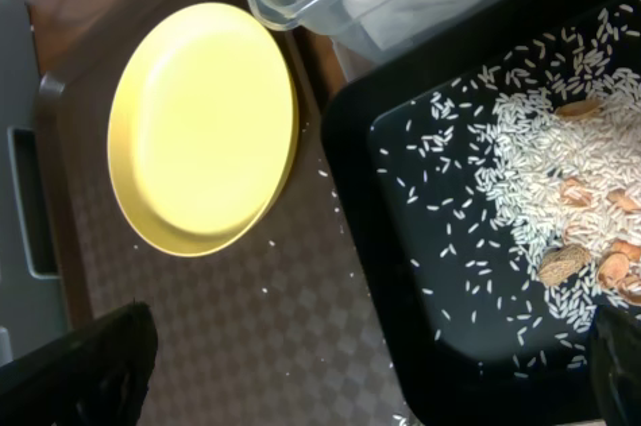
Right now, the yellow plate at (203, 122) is 0.279 m from the gripper tips.
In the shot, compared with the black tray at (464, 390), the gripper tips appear higher.
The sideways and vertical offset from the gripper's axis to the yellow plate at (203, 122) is 0.125 m to the left and 0.025 m down.
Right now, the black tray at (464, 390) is 0.172 m from the gripper tips.
